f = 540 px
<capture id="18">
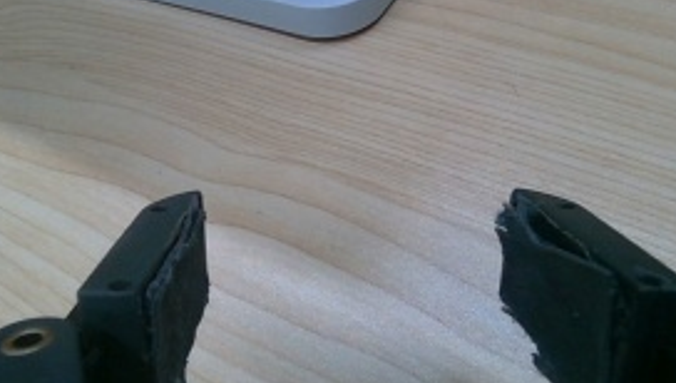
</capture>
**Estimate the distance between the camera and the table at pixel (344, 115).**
About 17.4 centimetres.

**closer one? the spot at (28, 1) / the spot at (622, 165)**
The spot at (622, 165).

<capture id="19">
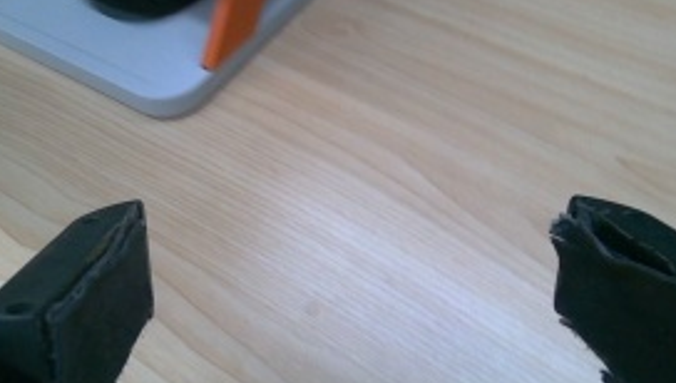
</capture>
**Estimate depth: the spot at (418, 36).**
About 30.5 centimetres.

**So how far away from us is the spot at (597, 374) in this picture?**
About 19.8 centimetres.

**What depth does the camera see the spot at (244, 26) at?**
About 26.6 centimetres.

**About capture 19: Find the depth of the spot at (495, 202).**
About 24.0 centimetres.

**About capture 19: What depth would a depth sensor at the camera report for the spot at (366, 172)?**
About 24.7 centimetres.

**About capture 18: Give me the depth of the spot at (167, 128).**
About 17.9 centimetres.

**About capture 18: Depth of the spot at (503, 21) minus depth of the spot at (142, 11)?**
About -2.9 centimetres.

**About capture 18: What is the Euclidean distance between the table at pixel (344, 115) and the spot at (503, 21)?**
About 6.9 centimetres.

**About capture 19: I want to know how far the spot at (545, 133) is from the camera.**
About 26.6 centimetres.

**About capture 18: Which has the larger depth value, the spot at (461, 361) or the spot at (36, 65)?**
The spot at (36, 65).

